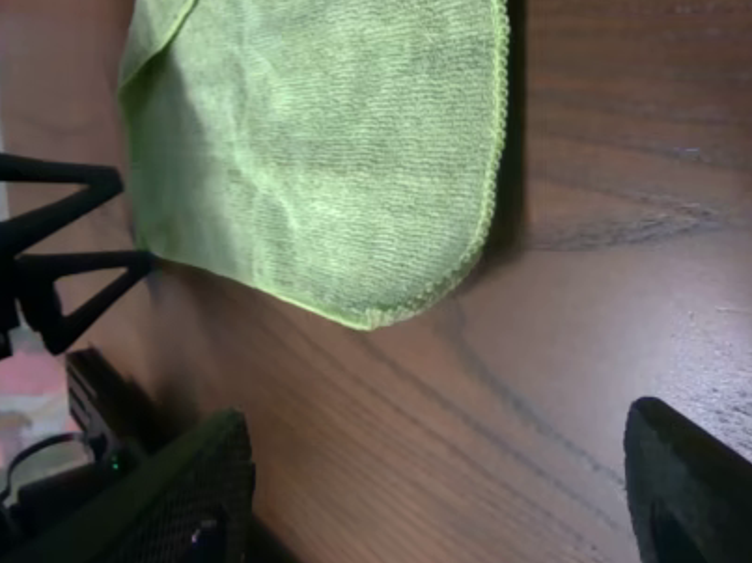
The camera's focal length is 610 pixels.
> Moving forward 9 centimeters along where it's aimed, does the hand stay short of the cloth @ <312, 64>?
yes
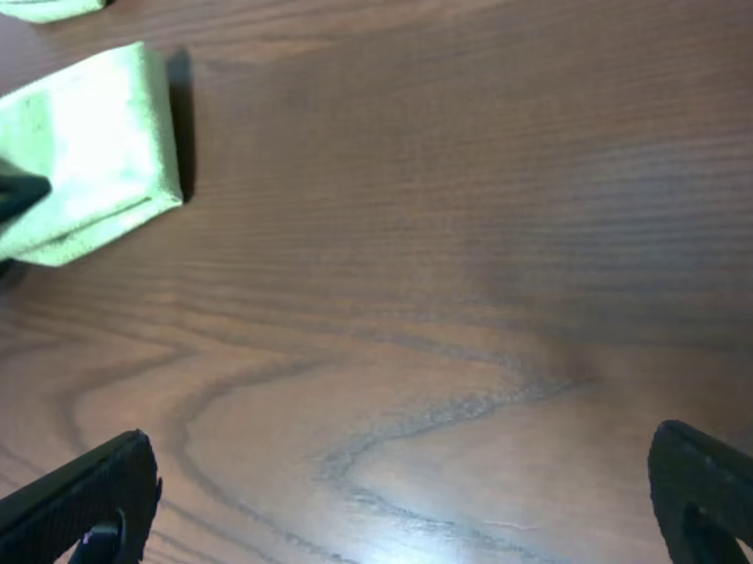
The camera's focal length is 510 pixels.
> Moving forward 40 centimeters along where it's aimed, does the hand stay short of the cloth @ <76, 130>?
no
